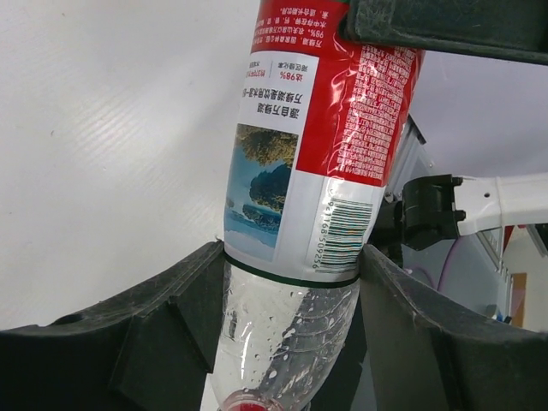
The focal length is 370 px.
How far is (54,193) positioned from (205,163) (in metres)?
0.145

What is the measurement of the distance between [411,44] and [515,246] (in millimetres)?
3096

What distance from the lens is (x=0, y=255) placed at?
277mm

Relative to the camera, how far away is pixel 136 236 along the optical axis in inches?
13.43

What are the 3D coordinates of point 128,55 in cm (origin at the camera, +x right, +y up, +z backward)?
(-14.2, 14.7, -37.7)

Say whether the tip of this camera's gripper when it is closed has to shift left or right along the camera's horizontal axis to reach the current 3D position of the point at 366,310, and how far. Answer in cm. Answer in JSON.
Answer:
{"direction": "right", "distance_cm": 2.4}

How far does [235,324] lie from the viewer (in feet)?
0.446

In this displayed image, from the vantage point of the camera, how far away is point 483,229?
1.413ft

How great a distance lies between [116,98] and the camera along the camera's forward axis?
359 millimetres

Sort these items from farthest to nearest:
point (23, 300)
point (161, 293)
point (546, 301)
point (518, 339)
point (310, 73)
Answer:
point (546, 301)
point (23, 300)
point (310, 73)
point (161, 293)
point (518, 339)

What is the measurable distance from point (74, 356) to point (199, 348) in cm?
5.9

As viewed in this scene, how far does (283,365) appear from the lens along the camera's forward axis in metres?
0.137

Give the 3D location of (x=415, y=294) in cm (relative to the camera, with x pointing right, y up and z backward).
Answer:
(3.4, -2.2, -8.7)

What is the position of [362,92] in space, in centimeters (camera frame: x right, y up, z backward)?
(2.8, 3.6, -11.6)

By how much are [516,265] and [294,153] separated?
3.028 meters

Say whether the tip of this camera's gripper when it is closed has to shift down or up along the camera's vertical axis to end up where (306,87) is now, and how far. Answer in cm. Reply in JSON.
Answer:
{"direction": "up", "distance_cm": 5.5}

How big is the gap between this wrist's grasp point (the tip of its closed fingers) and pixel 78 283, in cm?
22.7

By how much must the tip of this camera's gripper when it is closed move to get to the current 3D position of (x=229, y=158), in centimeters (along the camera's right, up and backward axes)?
(-5.8, 7.1, -27.8)

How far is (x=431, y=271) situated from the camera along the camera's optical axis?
66.7cm

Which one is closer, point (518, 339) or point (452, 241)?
point (518, 339)

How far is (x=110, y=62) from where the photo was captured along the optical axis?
0.363 metres

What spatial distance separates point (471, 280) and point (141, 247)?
70.8cm

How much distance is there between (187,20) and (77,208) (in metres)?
0.254

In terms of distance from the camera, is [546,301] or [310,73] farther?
[546,301]

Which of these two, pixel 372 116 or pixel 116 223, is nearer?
pixel 372 116

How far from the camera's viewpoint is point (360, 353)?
485mm

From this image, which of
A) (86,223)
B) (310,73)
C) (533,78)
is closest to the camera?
(310,73)
